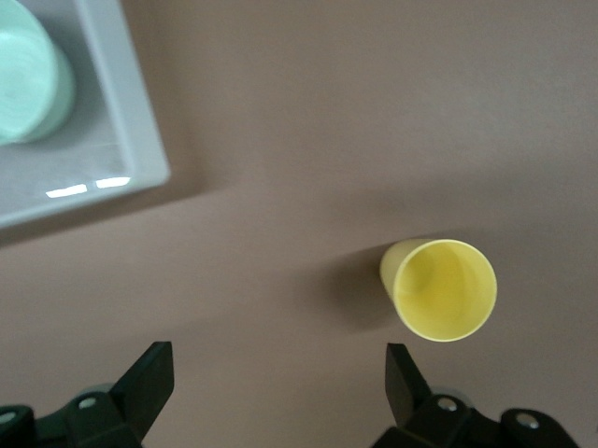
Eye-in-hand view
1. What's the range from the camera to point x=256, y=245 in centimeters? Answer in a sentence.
From where the picture was taken, point x=256, y=245 is about 33.6 cm away.
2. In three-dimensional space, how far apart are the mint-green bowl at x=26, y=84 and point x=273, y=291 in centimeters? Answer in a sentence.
The vector from the mint-green bowl at x=26, y=84 to point x=273, y=291 has a length of 28.8 cm.
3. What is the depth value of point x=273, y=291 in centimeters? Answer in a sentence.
Seen from the camera, point x=273, y=291 lies at a depth of 34.0 cm.
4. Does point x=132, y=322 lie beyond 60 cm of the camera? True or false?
false
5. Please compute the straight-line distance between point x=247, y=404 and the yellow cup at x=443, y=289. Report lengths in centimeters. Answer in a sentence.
A string stretched from point x=247, y=404 to the yellow cup at x=443, y=289 would measure 21.5 cm.
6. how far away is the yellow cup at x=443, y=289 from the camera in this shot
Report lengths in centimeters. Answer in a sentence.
Looking through the camera, the yellow cup at x=443, y=289 is about 31.3 cm away.
